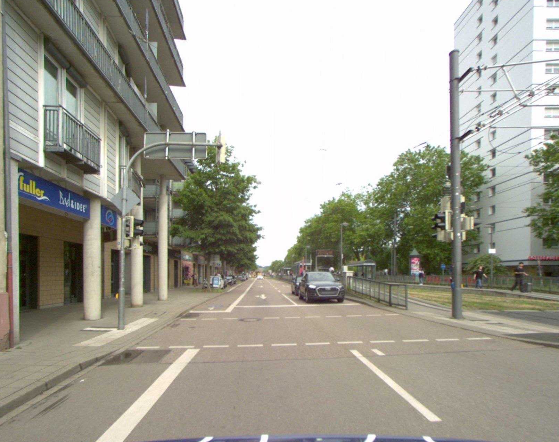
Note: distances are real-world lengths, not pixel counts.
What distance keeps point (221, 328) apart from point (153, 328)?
2.07 metres

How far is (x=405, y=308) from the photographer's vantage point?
11700 millimetres

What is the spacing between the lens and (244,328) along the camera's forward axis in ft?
29.1

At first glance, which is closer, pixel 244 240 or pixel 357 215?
pixel 244 240

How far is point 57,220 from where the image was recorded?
539 inches

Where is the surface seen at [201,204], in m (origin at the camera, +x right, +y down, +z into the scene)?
(-6.42, -1.21, 25.96)

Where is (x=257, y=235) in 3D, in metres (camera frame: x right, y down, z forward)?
(-1.97, 1.35, 27.91)

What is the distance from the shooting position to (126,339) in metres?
7.30

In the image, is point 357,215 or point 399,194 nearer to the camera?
point 399,194

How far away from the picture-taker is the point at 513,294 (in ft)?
60.5

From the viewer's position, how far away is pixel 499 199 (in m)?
48.5

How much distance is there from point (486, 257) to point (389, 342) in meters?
40.8

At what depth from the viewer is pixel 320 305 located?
15.5 m

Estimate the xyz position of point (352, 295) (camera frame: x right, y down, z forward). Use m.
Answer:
(4.13, 4.28, 17.75)

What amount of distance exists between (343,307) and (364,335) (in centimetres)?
667

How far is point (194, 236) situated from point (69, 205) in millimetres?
16871

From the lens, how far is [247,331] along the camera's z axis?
837 centimetres

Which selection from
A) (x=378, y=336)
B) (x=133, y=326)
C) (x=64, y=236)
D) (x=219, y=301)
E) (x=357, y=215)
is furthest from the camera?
(x=357, y=215)

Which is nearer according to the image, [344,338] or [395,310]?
[344,338]

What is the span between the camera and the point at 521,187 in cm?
4474

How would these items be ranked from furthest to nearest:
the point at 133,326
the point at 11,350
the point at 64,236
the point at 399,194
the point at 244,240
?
the point at 399,194 → the point at 244,240 → the point at 64,236 → the point at 133,326 → the point at 11,350

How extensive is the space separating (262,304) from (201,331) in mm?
7832

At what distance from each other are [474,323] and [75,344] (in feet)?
35.7
